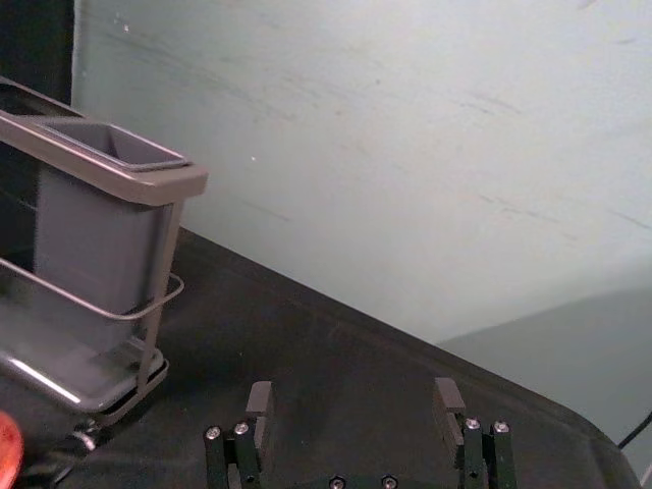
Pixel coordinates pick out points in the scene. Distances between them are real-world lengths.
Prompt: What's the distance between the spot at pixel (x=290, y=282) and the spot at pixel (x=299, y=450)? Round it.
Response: I'd say 22 cm.

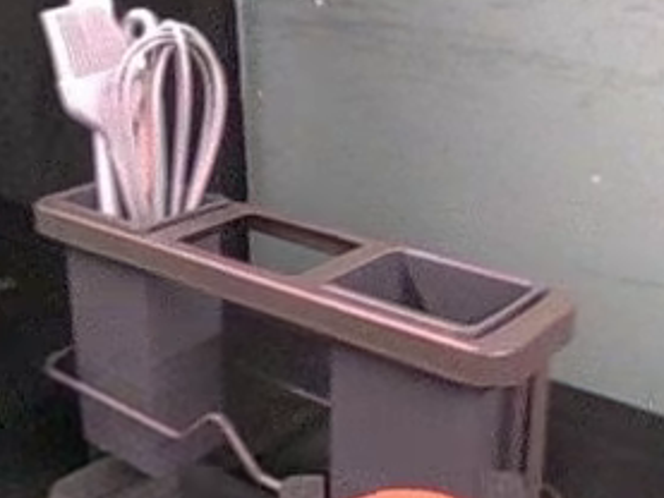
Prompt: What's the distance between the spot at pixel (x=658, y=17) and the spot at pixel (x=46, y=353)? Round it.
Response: I'd say 55 cm.

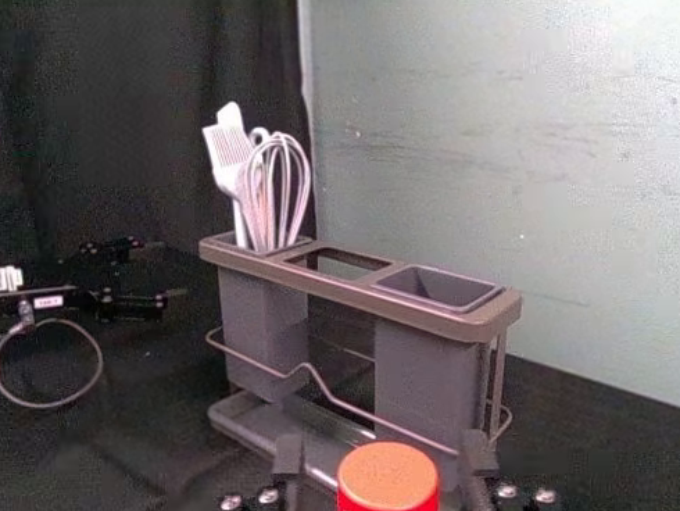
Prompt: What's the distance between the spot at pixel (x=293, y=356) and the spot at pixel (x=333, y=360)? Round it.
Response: I'd say 16 cm.

